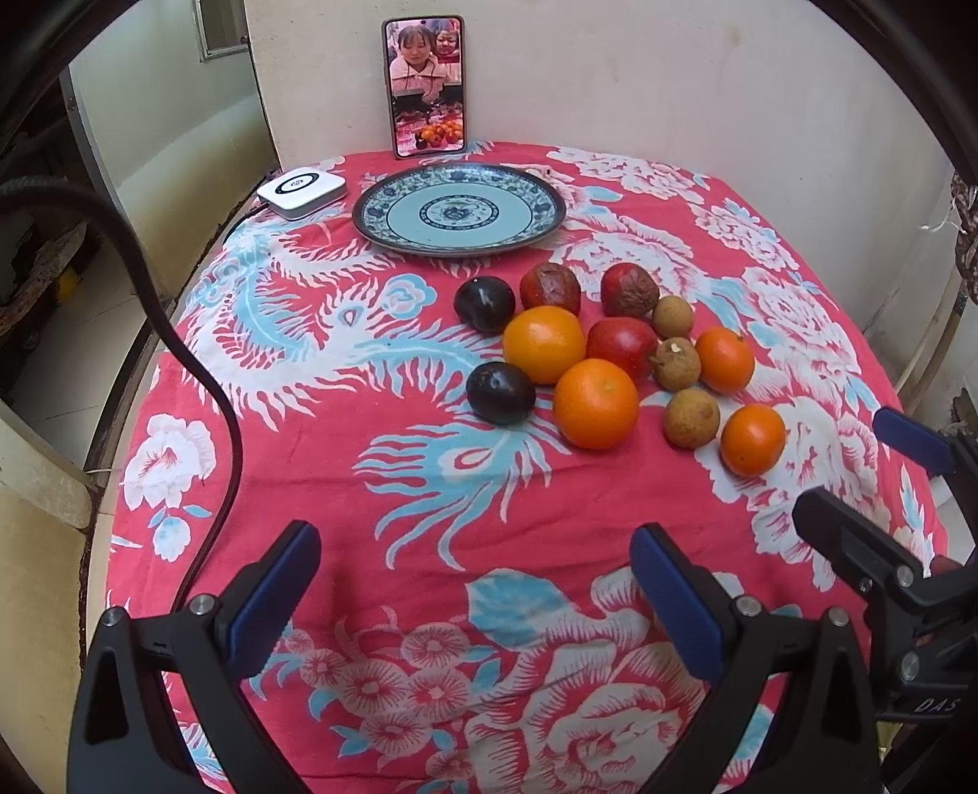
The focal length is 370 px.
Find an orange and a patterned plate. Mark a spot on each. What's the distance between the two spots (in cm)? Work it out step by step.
Orange: pixel (596, 398), depth ≈ 12.8 cm
Patterned plate: pixel (453, 207), depth ≈ 24.3 cm
Gap across the image ≈ 15.8 cm
Depth gap = 24.3 - 12.8 = 11.5 cm
Distance = √(gap across the image² + depth gap²) = √(15.8² + 11.5²) = 19.5 cm
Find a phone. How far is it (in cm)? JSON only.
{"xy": [415, 122], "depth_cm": 28.2}
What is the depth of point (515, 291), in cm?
19.7
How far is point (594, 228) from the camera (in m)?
0.238
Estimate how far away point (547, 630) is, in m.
0.110
